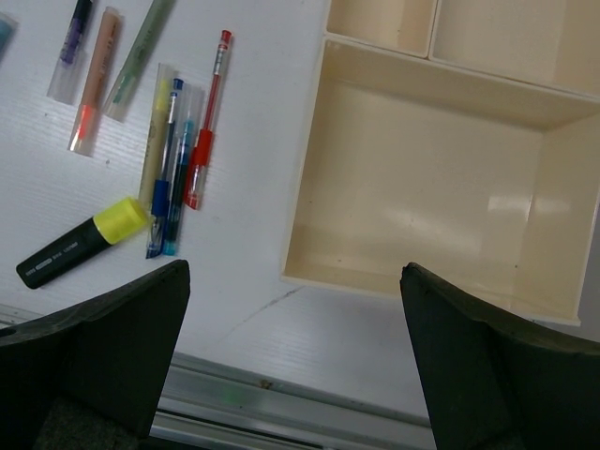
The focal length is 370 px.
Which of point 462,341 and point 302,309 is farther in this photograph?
point 302,309

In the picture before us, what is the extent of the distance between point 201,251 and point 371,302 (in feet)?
0.510

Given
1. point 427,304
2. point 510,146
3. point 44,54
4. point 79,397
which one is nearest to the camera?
point 79,397

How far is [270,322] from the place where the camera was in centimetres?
32.0

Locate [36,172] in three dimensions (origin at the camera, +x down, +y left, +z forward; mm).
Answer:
(-40, 220, 294)

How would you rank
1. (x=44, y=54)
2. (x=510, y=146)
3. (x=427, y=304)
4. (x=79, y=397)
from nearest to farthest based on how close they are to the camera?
(x=79, y=397), (x=427, y=304), (x=44, y=54), (x=510, y=146)

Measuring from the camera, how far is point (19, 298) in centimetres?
29.7

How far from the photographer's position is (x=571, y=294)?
274mm

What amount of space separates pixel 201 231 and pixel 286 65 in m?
0.158

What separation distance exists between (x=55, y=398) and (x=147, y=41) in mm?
299

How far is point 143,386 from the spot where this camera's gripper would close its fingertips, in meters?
0.066

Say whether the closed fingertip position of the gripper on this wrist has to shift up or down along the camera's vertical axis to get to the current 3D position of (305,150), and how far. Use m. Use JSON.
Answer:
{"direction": "up", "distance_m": 0.067}

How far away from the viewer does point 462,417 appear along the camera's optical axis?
0.090 meters

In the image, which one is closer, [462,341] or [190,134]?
[462,341]

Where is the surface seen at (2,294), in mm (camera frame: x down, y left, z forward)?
(59, 249, 296)

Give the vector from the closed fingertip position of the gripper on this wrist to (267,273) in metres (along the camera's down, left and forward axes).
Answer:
(0.025, 0.029, 0.168)

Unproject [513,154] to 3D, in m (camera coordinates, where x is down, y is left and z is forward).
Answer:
(-0.062, -0.187, 0.333)

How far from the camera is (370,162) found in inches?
12.59

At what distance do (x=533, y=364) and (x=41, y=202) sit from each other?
348 millimetres

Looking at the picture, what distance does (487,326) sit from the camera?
8.2 cm

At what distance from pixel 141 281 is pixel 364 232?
0.229 m

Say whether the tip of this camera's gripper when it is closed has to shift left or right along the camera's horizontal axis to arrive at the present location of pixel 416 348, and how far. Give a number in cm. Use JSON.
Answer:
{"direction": "right", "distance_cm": 4.4}

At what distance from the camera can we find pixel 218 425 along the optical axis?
32.6 cm

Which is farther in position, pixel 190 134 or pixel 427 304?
pixel 190 134

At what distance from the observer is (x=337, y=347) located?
1.074 feet

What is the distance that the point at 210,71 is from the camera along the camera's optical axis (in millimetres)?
305

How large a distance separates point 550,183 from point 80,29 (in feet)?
1.350
